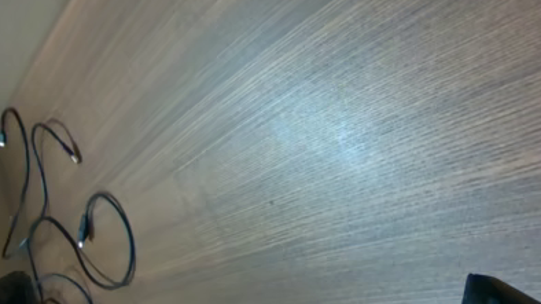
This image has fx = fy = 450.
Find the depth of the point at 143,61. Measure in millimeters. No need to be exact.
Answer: Roughly 482mm from the viewpoint.
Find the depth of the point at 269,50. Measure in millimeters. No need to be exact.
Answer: Roughly 357mm from the viewpoint.
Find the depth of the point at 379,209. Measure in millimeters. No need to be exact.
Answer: Roughly 317mm from the viewpoint.
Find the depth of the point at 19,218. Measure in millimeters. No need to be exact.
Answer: Roughly 883mm from the viewpoint.
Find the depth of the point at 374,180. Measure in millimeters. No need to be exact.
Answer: Roughly 316mm from the viewpoint.
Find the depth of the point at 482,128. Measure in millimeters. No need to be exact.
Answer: Roughly 261mm from the viewpoint.
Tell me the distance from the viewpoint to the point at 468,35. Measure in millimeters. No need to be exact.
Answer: I'd estimate 255mm.
